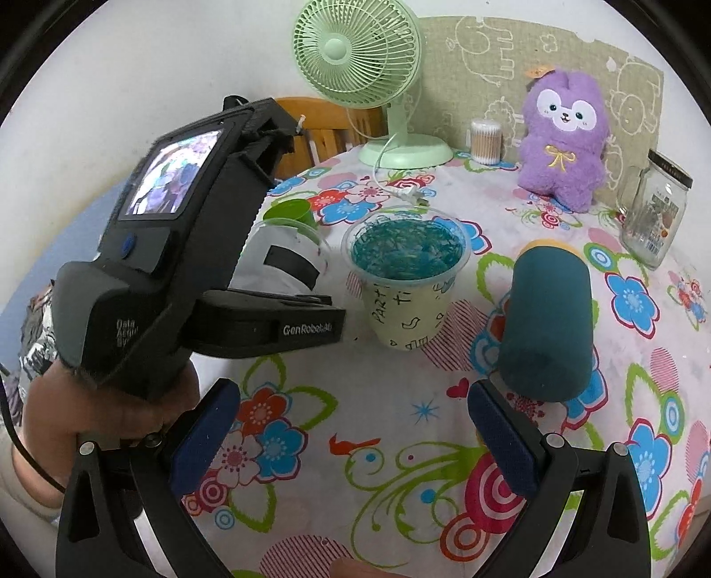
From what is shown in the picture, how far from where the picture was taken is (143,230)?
0.08 meters

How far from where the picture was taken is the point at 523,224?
0.883ft

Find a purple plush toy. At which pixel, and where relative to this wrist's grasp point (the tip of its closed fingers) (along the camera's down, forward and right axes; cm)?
(562,142), offset (-24.8, 10.4, 27.4)

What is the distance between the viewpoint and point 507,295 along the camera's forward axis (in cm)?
20.6

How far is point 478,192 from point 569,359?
287mm

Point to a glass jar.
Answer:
(653, 214)

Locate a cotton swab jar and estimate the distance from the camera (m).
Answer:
[487, 140], 0.364 m

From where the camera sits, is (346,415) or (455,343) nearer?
(346,415)

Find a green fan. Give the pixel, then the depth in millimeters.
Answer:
(391, 89), 297 millimeters

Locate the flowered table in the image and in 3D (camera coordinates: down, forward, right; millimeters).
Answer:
(400, 445), at (85, 147, 28)

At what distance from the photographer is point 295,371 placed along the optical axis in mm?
193

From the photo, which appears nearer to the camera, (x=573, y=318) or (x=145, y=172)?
(x=145, y=172)

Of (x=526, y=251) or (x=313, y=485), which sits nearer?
(x=313, y=485)

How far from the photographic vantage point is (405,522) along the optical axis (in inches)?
4.50

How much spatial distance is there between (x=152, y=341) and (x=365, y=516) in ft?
0.46

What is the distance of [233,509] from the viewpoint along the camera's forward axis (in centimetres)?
12.7

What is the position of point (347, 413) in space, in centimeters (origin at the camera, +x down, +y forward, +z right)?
(7.0, 16.6, -0.4)

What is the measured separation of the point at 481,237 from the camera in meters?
0.26

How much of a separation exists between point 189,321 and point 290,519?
0.13 m

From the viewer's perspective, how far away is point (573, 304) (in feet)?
0.42

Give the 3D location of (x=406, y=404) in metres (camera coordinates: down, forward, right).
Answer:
(0.064, 0.164, 0.033)

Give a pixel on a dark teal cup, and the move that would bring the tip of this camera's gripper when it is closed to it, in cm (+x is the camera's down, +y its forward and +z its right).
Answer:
(549, 320), offset (-2.7, 0.0, 11.2)

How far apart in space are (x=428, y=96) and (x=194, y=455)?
0.61m
